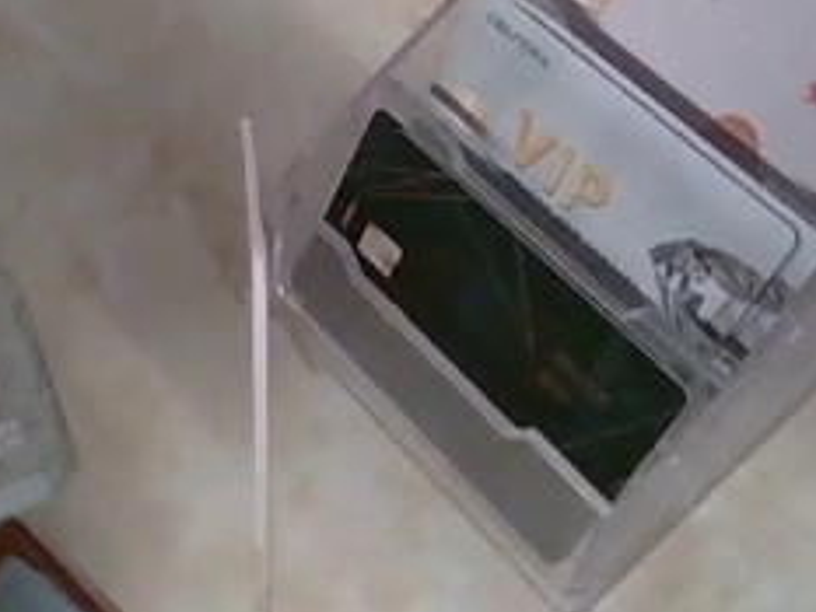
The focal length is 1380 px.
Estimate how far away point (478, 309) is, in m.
0.296
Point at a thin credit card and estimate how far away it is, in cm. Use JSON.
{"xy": [555, 365], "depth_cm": 28.3}
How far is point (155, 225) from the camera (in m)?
0.361
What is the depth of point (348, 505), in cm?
31.9
